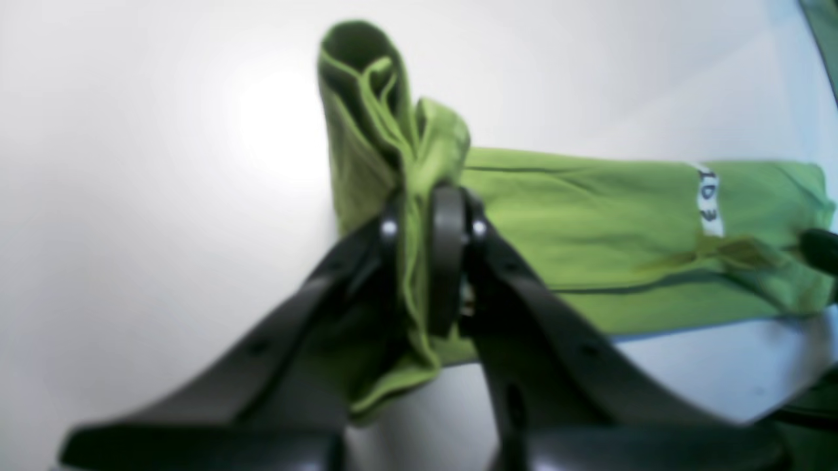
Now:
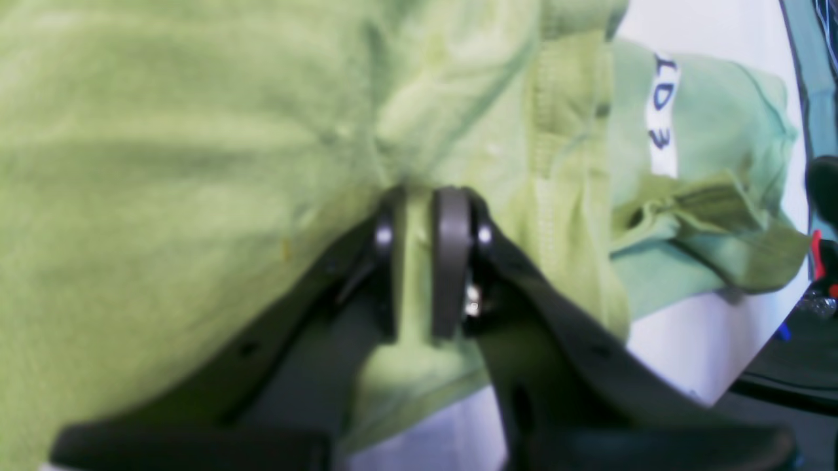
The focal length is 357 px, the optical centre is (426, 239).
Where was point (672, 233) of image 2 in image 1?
[721, 269]
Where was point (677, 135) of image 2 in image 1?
[723, 212]
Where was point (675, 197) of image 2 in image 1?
[718, 248]
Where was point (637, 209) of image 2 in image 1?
[692, 254]
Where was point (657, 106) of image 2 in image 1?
[705, 197]
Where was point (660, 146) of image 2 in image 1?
[709, 220]
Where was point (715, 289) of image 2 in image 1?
[774, 315]
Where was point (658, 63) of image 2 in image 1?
[702, 175]
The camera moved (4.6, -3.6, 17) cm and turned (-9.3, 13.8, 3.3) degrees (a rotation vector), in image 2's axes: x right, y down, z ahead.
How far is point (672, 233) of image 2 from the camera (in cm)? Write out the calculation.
Same point in image 1: (721, 269)
Lens distortion: small
With the camera's turn undone = (721, 269) rotated by (9.3, -13.8, -3.3) degrees = (598, 198)
Parallax in x = 598 - 672 = -74 px
Pixels from centre = 598 - 426 = 172 px
Depth = (focal length * move right - pixels from centre * move ahead) / parallax = (357 * 4.6 - 172 * 17) / (-74) = (1642.2 - 2924) / (-74) = -1281.8 / (-74) = 17.3 cm
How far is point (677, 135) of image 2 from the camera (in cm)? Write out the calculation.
Same point in image 1: (723, 212)
Lens distortion: small
With the camera's turn undone = (723, 212) rotated by (9.3, -13.8, -3.3) degrees = (602, 148)
Parallax in x = 602 - 677 = -75 px
Pixels from centre = 602 - 426 = 176 px
Depth = (focal length * move right - pixels from centre * move ahead) / parallax = (357 * 4.6 - 176 * 17) / (-75) = (1642.2 - 2992) / (-75) = -1349.8 / (-75) = 18.0 cm
